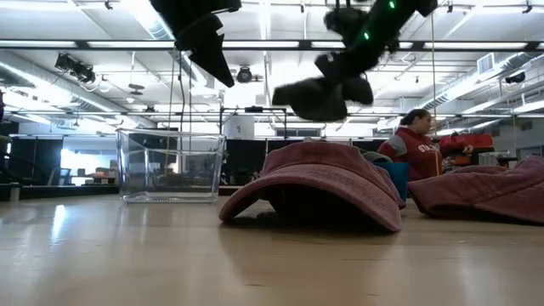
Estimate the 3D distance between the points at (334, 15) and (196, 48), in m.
0.225
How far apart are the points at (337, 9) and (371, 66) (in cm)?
11.5
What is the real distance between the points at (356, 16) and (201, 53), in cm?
26.0
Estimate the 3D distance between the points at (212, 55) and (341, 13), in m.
0.220
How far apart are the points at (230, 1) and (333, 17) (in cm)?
16.7
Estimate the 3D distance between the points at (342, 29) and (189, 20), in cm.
25.6
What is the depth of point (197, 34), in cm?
32.2
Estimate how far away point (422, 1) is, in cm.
36.3
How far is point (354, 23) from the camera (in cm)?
43.9
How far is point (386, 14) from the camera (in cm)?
39.1
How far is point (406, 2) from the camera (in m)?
0.368
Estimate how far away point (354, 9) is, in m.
0.469
